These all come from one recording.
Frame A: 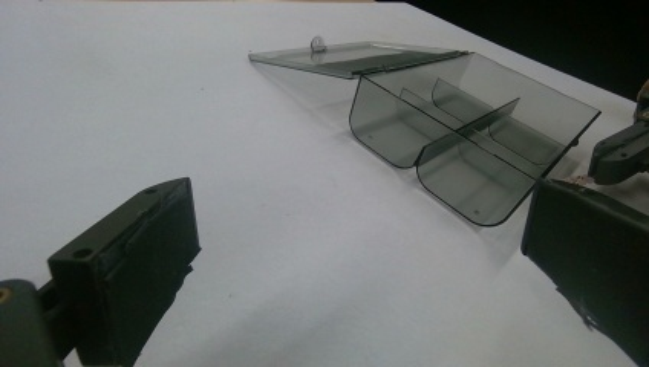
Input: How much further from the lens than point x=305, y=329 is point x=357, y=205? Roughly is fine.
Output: 62 mm
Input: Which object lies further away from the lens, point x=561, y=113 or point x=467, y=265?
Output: point x=561, y=113
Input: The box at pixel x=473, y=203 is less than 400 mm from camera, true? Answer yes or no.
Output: yes
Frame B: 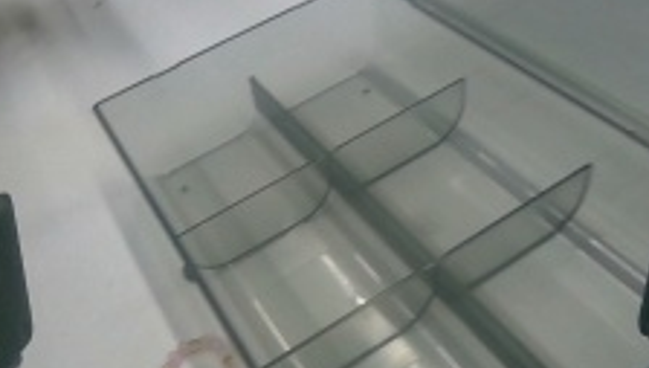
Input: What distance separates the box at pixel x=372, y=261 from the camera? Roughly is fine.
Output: 213 mm
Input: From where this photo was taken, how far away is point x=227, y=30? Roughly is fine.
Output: 329 mm
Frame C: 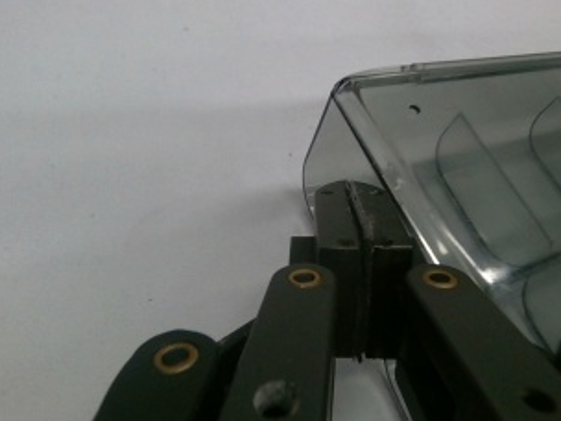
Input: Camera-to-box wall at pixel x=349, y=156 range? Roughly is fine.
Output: 103 mm
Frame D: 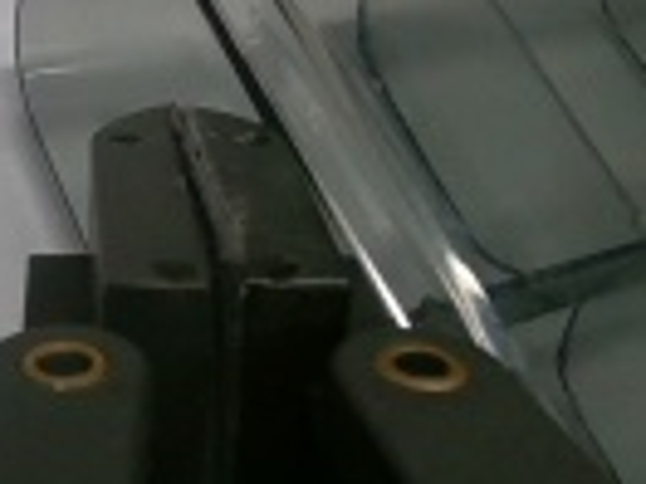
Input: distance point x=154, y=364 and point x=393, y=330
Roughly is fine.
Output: 17 mm
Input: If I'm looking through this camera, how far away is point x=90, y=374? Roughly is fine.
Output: 67 mm
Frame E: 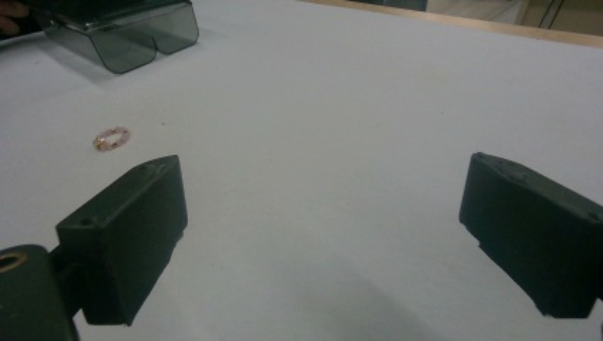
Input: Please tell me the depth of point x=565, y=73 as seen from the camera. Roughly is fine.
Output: 261 mm
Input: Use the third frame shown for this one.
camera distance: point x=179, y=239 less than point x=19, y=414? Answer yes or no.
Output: no
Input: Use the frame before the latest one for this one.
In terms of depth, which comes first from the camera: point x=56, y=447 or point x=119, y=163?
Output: point x=56, y=447
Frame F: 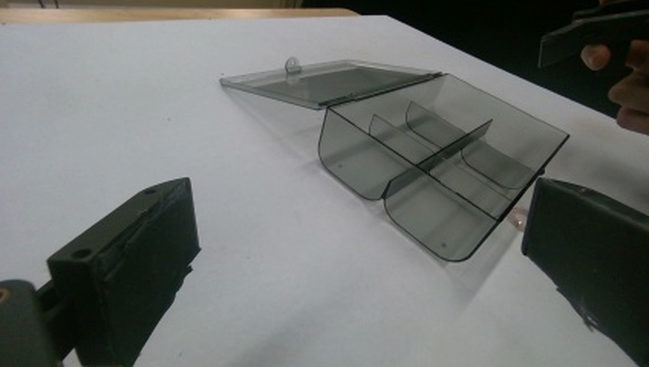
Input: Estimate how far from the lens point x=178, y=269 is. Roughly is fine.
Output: 78 mm
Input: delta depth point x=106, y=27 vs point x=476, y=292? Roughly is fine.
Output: 149 mm
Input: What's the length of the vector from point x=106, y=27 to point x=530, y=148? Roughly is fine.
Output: 429 mm
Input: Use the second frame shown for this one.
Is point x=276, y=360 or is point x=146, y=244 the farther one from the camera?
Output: point x=146, y=244
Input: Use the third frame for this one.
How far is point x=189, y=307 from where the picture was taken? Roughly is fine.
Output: 119 mm
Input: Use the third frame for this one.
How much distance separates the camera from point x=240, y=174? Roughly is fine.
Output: 147 mm
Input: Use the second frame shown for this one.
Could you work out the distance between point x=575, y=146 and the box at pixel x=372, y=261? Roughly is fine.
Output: 88 mm
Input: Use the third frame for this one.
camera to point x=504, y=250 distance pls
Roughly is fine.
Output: 150 mm
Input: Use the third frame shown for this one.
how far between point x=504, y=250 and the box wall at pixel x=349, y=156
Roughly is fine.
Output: 88 mm
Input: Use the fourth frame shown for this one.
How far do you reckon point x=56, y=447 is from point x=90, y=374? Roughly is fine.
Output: 8 mm
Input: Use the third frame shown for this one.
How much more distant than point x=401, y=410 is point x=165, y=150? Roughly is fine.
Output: 31 mm
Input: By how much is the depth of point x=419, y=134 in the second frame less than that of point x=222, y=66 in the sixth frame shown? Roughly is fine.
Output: 96 mm
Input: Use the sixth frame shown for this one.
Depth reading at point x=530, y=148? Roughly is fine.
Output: 300 mm
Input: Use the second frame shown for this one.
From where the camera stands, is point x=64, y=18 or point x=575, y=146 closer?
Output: point x=575, y=146
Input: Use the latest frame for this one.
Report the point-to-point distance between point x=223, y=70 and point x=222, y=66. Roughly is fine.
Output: 11 mm
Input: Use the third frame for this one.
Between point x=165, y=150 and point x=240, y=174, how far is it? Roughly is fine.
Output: 28 mm
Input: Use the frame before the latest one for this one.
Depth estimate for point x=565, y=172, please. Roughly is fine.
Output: 176 mm
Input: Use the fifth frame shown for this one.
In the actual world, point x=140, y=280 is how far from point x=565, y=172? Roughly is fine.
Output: 218 mm
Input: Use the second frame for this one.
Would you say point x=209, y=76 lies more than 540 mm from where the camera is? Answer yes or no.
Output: no
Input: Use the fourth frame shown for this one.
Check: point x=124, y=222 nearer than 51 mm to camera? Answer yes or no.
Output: no
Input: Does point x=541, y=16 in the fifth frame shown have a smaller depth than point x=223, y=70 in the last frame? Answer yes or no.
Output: no
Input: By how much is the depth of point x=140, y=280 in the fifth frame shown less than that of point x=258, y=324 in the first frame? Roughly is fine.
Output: 56 mm
